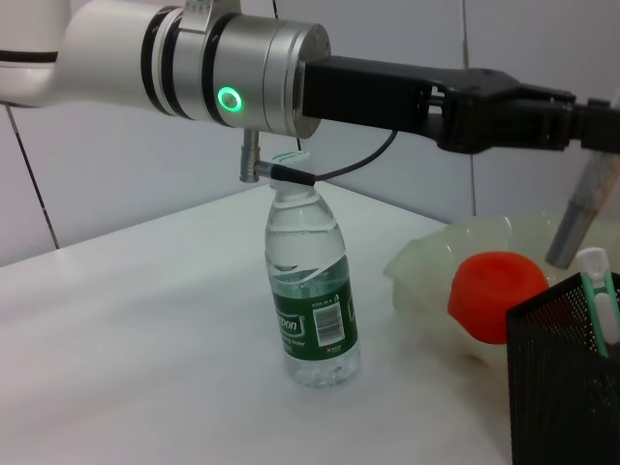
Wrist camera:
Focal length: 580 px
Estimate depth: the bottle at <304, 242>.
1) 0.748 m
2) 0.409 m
2

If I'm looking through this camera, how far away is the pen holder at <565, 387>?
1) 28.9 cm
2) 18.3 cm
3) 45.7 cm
1

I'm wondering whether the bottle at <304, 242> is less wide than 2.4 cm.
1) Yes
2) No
2

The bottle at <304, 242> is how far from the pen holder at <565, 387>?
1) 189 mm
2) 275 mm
1

